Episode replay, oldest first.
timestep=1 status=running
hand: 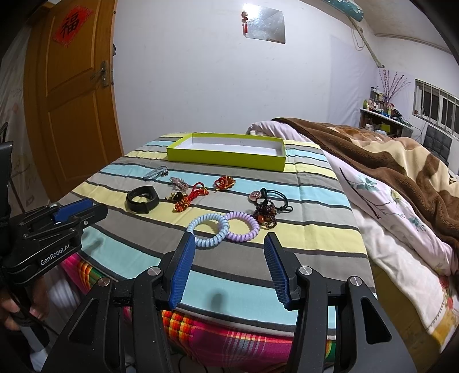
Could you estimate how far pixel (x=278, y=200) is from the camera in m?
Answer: 0.28 m
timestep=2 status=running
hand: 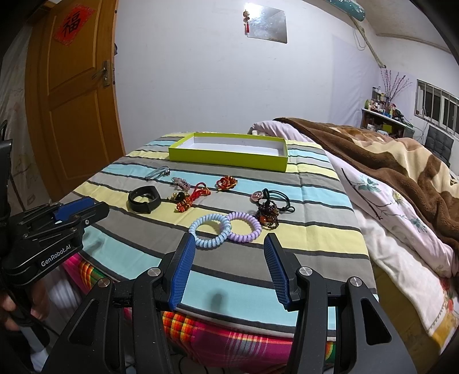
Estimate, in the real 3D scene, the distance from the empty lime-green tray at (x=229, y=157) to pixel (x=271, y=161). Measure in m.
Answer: 0.09 m
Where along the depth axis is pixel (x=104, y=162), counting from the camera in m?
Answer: 1.04 m
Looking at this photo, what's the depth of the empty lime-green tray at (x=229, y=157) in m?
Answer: 0.37 m
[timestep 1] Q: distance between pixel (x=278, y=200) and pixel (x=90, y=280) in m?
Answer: 0.30 m
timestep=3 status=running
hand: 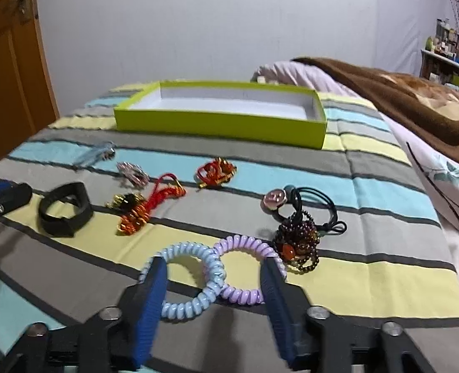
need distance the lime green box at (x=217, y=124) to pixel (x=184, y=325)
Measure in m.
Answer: 0.23 m
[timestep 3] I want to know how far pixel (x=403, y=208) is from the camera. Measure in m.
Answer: 0.20 m
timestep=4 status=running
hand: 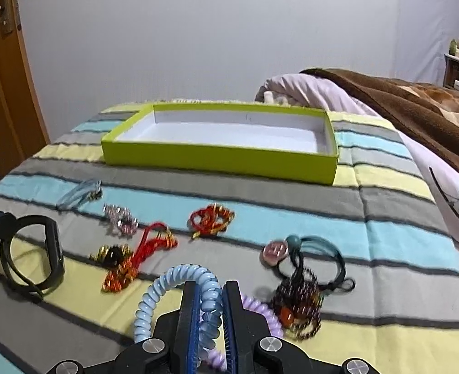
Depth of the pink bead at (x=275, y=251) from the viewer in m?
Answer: 0.20 m
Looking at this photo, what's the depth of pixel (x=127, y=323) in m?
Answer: 0.16 m
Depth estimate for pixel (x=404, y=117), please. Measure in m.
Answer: 0.57 m
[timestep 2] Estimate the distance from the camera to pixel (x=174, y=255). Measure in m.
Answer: 0.09 m
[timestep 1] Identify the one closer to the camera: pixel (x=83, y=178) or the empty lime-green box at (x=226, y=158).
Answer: the empty lime-green box at (x=226, y=158)
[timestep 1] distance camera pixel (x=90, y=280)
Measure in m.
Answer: 0.14 m
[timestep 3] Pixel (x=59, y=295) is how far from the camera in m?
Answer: 0.13 m
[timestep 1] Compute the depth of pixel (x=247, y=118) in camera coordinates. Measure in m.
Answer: 1.47 m
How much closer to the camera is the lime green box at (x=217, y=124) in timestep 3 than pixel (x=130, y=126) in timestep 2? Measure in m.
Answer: 0.94 m
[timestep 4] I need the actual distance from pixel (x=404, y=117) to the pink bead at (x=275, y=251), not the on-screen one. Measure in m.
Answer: 0.59 m
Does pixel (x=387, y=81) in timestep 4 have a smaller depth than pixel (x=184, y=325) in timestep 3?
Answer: nope
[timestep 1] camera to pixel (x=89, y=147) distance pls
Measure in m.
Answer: 0.94 m
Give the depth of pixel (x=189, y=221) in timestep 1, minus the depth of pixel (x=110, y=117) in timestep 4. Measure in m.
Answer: -0.28 m
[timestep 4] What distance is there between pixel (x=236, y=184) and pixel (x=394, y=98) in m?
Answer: 0.57 m
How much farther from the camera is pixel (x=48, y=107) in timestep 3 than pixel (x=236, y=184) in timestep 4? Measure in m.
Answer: 0.58 m
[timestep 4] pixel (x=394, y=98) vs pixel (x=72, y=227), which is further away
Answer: pixel (x=394, y=98)
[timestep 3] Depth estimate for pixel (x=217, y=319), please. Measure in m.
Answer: 0.13 m
